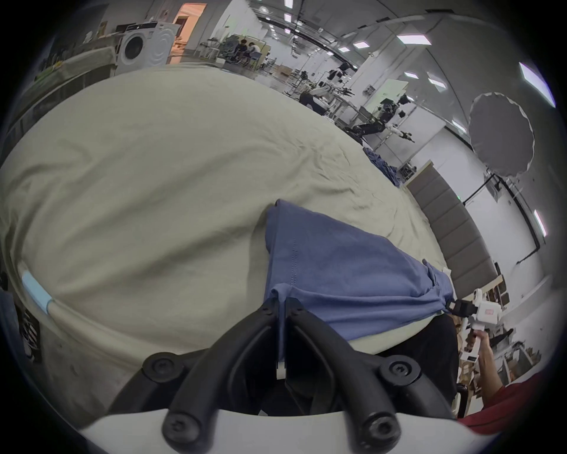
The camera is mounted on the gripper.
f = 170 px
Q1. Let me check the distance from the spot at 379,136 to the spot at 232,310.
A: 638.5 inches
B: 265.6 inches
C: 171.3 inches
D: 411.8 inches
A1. C

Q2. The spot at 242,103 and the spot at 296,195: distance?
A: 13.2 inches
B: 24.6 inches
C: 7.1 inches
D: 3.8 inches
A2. A

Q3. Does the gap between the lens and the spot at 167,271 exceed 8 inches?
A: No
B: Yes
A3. A

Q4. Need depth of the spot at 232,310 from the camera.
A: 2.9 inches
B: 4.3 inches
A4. B

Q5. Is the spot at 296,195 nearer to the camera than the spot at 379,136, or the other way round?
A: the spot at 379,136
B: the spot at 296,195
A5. B

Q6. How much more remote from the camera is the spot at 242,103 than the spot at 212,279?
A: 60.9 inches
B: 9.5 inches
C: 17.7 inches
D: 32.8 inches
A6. B

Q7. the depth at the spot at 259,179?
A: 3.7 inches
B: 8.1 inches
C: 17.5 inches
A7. B

